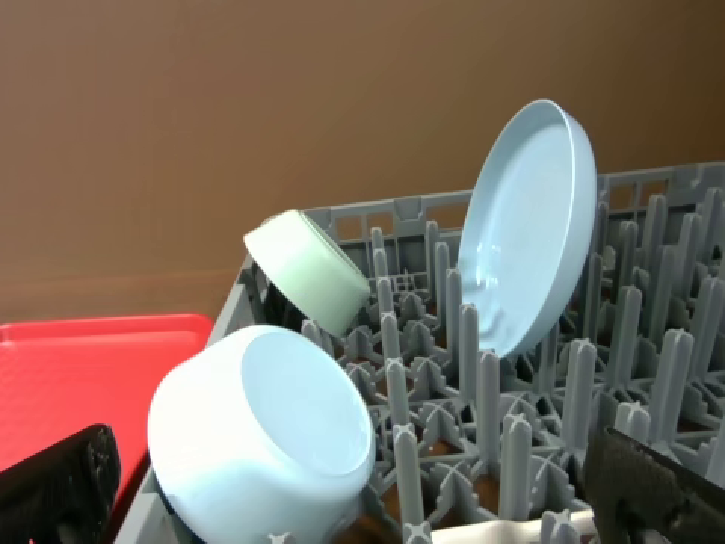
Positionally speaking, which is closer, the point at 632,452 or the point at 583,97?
the point at 632,452

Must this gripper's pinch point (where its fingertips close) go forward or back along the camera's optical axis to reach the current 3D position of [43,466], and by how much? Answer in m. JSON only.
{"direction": "back", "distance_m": 0.023}

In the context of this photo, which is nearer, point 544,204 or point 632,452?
point 632,452

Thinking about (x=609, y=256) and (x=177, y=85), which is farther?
(x=177, y=85)

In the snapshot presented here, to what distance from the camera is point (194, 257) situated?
658mm

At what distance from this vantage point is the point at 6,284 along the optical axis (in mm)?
692

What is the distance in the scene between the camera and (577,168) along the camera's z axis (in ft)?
0.909

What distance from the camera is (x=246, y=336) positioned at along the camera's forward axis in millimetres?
243

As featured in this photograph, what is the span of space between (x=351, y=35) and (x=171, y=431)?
0.461m

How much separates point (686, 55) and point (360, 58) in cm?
34.5

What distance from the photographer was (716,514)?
0.064 metres

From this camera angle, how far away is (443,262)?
0.485m

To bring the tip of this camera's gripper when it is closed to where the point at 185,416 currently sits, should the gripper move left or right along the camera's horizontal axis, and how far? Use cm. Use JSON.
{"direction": "left", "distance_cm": 7.6}

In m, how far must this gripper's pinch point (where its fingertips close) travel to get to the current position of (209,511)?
0.140

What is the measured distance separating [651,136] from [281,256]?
458mm

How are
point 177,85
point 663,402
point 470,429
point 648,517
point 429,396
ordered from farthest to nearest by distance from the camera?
point 177,85, point 429,396, point 470,429, point 663,402, point 648,517

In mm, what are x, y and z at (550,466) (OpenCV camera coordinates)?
(106, 110, 278)

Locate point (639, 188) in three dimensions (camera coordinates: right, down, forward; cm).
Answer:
(28.4, -8.6, 50.5)

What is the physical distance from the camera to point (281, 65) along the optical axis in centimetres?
54.6

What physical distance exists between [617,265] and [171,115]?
1.695 feet

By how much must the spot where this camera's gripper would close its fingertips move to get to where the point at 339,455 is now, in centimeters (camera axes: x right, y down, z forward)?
(-0.9, 5.1, 13.4)

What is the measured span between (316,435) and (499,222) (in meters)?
0.266

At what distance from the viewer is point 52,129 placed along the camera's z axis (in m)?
0.593

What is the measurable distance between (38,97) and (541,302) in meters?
0.619

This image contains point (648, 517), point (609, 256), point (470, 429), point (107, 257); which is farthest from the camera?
point (107, 257)

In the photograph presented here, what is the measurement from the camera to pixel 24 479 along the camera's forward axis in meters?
0.068

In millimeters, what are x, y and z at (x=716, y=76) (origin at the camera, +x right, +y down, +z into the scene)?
(380, -210, 528)
